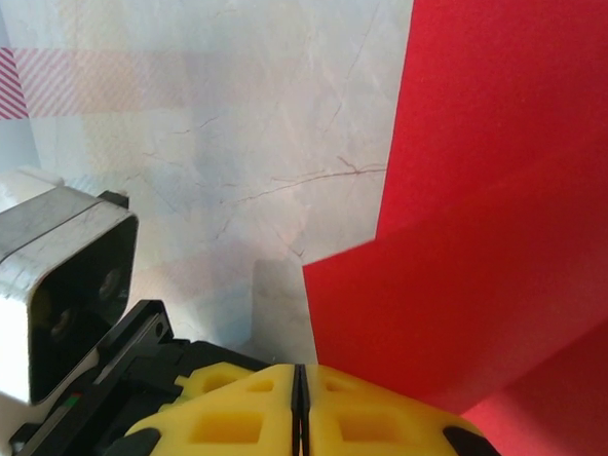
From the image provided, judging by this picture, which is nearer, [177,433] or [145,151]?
[177,433]

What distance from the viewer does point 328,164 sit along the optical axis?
0.374ft

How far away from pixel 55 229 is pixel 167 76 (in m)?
0.105

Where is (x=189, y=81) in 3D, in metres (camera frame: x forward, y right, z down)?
(0.162, -0.046, -0.059)

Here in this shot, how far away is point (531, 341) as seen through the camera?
7.6cm

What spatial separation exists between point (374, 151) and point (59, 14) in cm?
29.4

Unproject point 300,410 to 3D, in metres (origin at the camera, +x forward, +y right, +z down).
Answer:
(0.083, -0.001, 0.038)

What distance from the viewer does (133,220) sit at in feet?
0.373

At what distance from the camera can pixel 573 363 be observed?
75 millimetres

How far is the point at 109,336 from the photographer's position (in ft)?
0.504

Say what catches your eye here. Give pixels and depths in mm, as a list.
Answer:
- paper (484, 241): 77 mm

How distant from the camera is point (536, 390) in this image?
0.080 metres

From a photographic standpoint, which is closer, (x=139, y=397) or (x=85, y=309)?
(x=85, y=309)

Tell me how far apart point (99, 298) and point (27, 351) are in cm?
2.5

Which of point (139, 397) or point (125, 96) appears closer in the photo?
point (139, 397)

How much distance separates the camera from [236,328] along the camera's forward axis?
0.602 feet

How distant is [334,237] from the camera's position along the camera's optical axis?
0.119 m
